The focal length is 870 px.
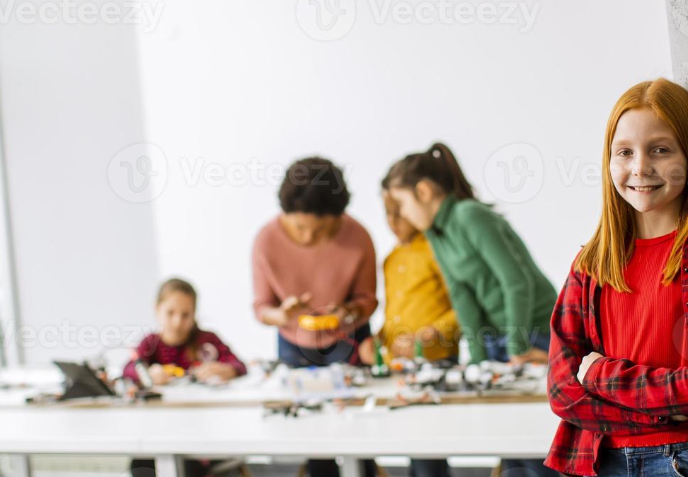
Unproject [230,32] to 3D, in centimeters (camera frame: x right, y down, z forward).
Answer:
(-72, -132, 547)

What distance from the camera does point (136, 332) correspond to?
579cm

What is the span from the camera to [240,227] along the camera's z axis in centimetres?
560

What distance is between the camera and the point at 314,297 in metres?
4.17

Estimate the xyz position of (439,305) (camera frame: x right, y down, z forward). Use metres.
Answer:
(0.42, 0.29, 3.83)

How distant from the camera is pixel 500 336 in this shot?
3.67 m

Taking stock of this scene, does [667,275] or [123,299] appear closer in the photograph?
[667,275]

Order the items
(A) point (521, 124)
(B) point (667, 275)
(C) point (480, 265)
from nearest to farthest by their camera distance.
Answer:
(B) point (667, 275) < (C) point (480, 265) < (A) point (521, 124)

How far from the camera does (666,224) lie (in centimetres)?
192

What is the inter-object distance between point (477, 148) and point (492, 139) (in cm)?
10

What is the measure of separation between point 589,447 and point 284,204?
232 cm

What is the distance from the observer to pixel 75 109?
567cm

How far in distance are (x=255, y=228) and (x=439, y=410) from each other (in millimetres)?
2944

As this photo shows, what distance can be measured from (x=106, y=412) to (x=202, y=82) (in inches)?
110

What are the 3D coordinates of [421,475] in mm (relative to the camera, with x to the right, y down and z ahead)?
(293, 894, 3313)

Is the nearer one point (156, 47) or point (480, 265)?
point (480, 265)

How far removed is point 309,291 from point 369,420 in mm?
1447

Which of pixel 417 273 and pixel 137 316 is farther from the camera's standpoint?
pixel 137 316

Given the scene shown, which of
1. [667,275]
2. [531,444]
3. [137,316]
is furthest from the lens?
[137,316]

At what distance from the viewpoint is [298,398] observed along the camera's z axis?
3.19 meters

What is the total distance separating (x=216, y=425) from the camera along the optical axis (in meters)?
2.94

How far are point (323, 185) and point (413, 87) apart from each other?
134cm

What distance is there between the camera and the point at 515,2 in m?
4.81
